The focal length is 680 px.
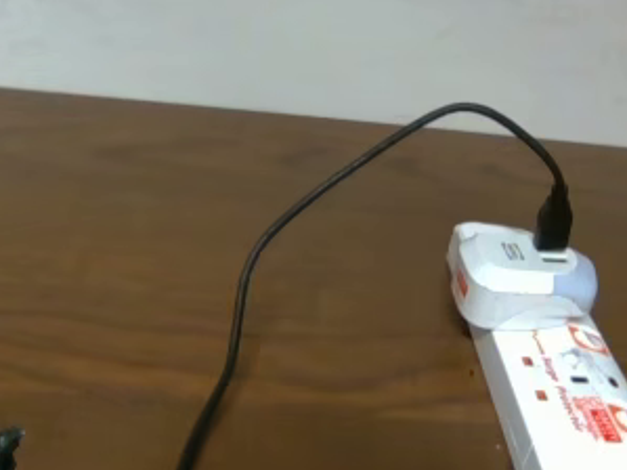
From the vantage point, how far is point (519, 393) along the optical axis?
0.310 meters

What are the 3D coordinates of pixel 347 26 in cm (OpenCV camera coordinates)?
(2.8, -17.5, 56.8)

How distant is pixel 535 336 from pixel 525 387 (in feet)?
0.114

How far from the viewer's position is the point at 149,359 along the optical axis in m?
0.344

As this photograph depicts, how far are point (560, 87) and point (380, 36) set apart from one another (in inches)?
6.58

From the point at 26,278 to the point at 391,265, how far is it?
217 millimetres

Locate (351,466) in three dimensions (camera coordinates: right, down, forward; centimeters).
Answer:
(1.7, 10.2, 30.1)

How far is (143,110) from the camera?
59.4 cm

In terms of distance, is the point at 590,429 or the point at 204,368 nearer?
the point at 590,429

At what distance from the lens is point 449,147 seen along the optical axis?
59.3 centimetres

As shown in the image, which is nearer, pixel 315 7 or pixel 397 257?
pixel 397 257

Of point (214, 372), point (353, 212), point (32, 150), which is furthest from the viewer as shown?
point (32, 150)

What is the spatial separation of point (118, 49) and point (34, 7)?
0.074m

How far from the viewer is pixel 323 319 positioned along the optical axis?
0.382 metres

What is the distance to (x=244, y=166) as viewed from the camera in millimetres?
525

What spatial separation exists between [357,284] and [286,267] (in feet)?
0.148

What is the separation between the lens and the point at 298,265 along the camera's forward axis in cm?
42.3

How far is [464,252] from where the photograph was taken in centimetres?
35.3

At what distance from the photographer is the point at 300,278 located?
412mm

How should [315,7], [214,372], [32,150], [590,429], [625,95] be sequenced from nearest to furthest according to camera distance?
[590,429]
[214,372]
[32,150]
[315,7]
[625,95]

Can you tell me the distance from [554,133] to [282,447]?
1.428 feet

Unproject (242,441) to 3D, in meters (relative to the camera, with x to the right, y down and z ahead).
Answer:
(-0.032, 0.092, 0.306)
